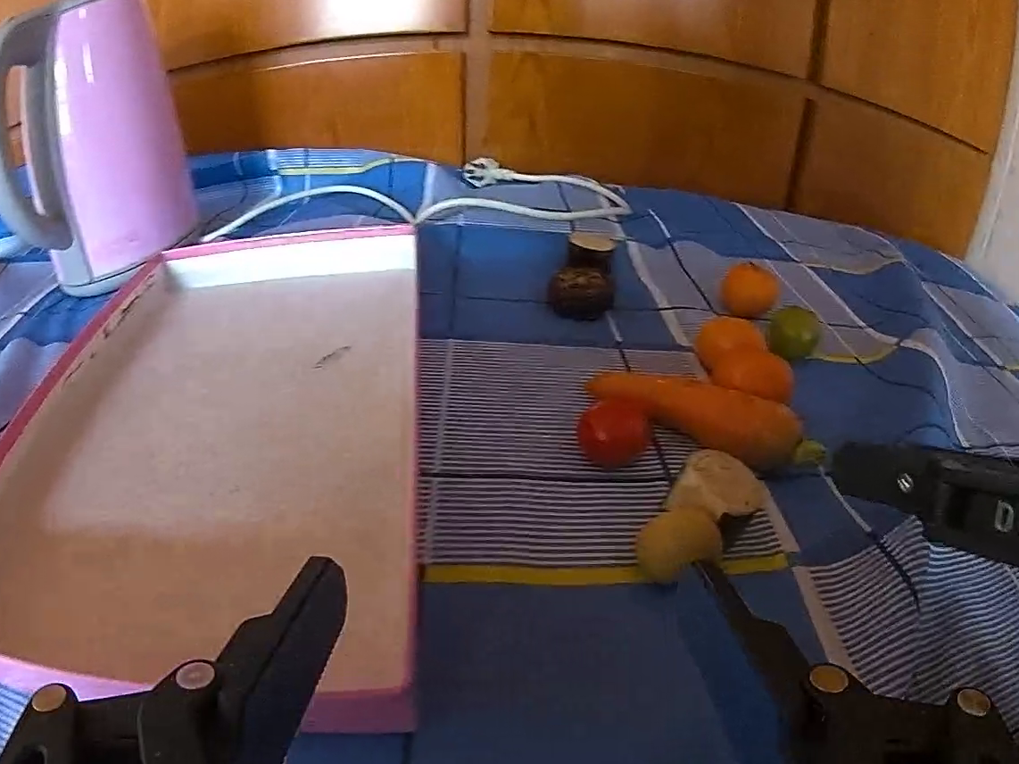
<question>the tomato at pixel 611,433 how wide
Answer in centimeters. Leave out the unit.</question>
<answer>3.0</answer>
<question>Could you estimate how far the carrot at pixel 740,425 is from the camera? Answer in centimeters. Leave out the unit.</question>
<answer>21.8</answer>
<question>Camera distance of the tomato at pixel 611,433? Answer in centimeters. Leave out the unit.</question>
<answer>21.2</answer>
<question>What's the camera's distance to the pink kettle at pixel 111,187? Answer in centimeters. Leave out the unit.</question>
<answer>30.4</answer>
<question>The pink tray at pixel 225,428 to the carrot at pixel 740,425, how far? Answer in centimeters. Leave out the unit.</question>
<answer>22.4</answer>
